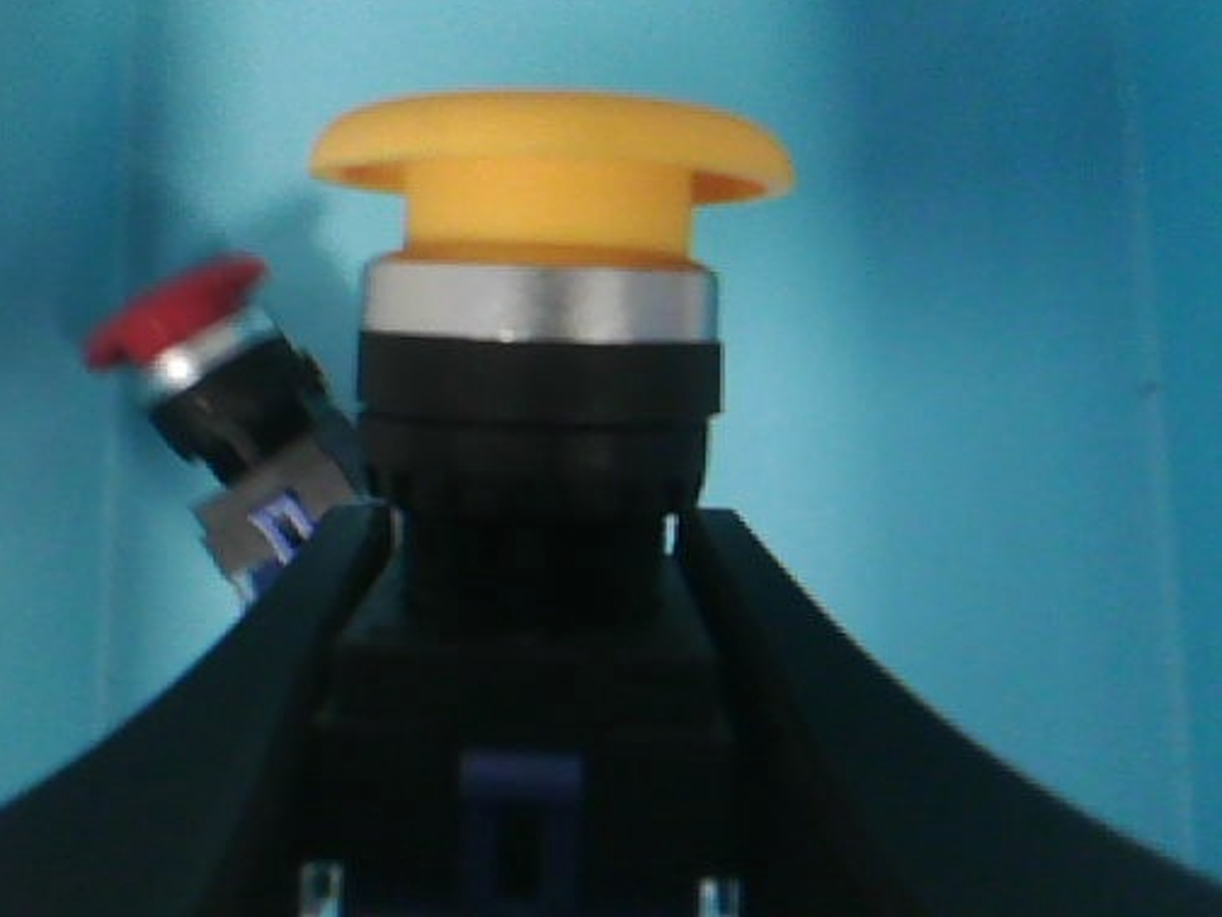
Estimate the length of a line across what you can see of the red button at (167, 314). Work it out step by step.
Physical size: about 3.7 cm
Endpoints: (85, 362), (260, 262)
Size in the image = sqrt((260 - 85)^2 + (362 - 262)^2) = 202 px
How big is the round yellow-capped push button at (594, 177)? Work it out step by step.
Physical size: about 4.2 cm
Endpoints: (316, 177), (794, 177)
Size in the image = 794 - 316 = 478 px
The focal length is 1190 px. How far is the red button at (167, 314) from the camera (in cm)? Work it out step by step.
Distance from the camera = focal length * physical size / size in the image = 1190 * 3.7 / 202 = 21.8 cm
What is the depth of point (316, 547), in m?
0.106
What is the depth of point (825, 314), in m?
0.262
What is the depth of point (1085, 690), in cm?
25.2
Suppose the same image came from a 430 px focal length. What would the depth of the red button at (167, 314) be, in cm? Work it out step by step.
Distance from the camera = focal length * physical size / size in the image = 430 * 3.7 / 202 = 7.9 cm
